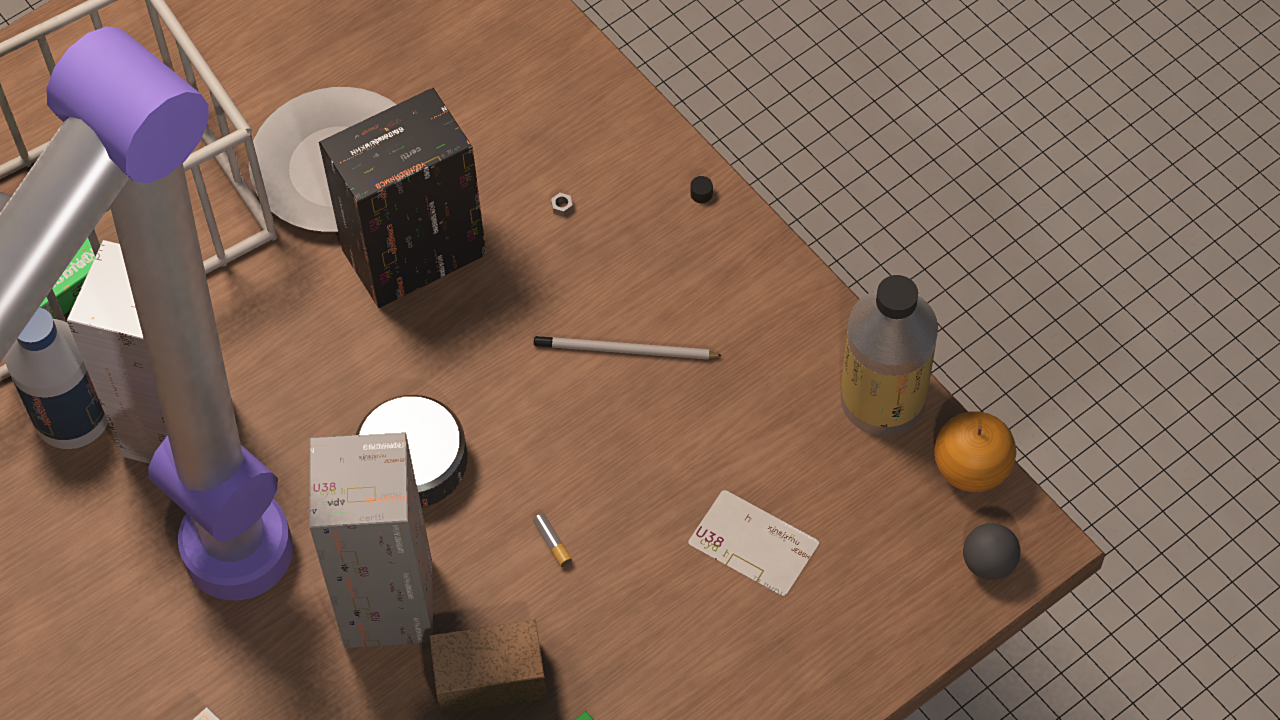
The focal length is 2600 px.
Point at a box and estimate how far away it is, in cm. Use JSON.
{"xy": [488, 667], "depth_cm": 188.6}
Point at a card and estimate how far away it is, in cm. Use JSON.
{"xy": [753, 542], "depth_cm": 197.8}
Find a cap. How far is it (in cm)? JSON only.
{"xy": [701, 189], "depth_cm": 212.1}
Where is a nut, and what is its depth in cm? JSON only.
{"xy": [561, 210], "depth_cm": 211.8}
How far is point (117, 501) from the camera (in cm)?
200.4
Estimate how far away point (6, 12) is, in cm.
308.9
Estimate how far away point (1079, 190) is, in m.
2.94
